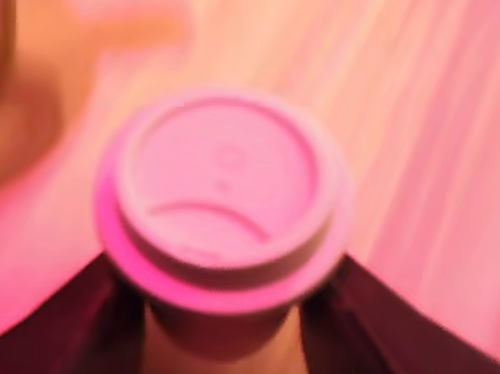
The cup near (225,205) is approximately 0.033 m in width.
The cup near (225,205) is at a depth of 0.094 m.
